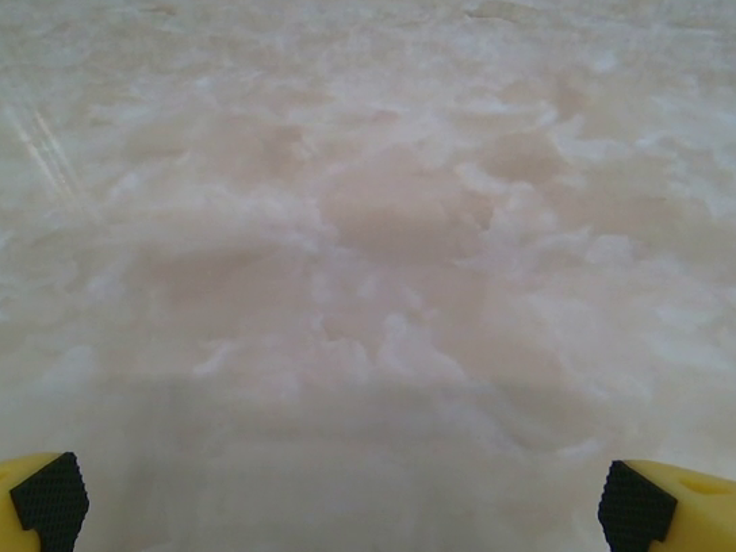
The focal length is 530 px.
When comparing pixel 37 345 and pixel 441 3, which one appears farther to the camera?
pixel 441 3

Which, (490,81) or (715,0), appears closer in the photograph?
(490,81)

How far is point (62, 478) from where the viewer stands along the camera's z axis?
0.281ft

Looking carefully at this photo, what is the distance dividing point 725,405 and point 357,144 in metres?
0.177

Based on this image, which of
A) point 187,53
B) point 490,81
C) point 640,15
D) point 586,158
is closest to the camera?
point 586,158

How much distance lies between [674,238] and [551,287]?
0.059 meters

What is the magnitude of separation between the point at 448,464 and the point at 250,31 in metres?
0.284

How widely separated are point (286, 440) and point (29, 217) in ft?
0.519

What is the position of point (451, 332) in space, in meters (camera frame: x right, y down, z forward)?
(0.029, 0.020, 0.186)

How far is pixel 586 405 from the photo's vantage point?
0.555 feet

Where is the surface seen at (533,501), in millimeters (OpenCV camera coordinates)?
(47, 63, 150)

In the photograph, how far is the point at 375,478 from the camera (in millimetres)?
154

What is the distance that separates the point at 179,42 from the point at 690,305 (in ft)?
0.996

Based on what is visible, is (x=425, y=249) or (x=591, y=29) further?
(x=591, y=29)

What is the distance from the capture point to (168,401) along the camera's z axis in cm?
16.9

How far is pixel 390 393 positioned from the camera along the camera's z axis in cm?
17.1

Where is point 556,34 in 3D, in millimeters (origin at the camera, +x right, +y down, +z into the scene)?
(110, -141, 319)

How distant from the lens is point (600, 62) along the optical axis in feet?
0.979

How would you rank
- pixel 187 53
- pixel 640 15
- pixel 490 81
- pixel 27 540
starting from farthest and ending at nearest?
1. pixel 640 15
2. pixel 187 53
3. pixel 490 81
4. pixel 27 540

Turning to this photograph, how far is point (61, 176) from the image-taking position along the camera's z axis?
241 millimetres

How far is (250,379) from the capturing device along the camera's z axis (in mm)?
174

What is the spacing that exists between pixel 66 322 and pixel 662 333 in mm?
211

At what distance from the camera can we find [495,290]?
0.198 m
